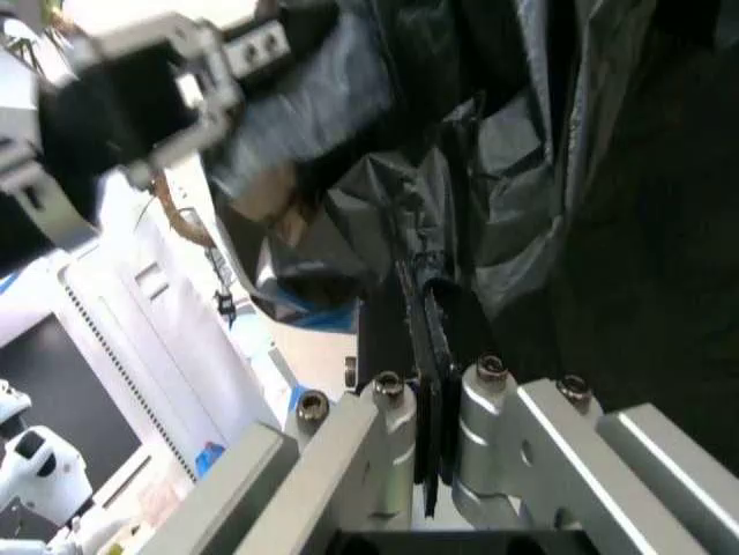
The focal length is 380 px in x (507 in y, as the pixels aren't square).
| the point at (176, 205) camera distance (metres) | 1.125 |
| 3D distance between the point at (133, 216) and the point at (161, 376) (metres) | 0.374 |
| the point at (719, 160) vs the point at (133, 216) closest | point at (719, 160) |
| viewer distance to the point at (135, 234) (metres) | 1.137 |
